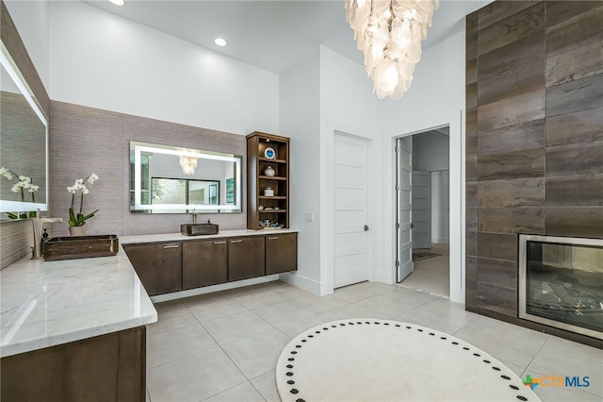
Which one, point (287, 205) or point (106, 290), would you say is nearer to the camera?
point (106, 290)

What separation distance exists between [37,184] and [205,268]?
189 centimetres

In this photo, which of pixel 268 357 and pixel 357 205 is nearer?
pixel 268 357

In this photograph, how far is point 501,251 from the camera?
314 centimetres

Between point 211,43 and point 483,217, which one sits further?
point 211,43

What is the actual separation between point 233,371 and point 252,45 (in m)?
4.15

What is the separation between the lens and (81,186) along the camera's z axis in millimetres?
2744

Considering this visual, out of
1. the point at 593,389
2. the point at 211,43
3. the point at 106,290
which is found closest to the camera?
the point at 106,290

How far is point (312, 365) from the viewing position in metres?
2.17

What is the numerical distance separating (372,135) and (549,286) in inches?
122

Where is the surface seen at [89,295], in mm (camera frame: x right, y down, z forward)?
(-965, 432, 1233)

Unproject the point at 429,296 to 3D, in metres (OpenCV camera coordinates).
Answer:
(1.84, 1.38, 3.91)

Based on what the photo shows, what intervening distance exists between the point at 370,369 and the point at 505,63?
11.8 ft

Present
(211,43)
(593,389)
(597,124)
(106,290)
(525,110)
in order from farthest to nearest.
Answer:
(211,43) → (525,110) → (597,124) → (593,389) → (106,290)

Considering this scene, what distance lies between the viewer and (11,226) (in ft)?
5.96

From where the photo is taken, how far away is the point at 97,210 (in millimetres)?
3051

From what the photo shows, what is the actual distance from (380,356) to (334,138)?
310 centimetres

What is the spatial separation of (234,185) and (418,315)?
126 inches

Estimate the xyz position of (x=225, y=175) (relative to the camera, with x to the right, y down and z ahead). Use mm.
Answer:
(-1207, -397, 4305)

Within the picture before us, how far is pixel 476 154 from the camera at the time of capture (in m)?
3.36

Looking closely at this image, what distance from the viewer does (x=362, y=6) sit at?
230cm

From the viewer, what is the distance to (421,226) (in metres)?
8.26

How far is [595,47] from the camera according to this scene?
2.55 m
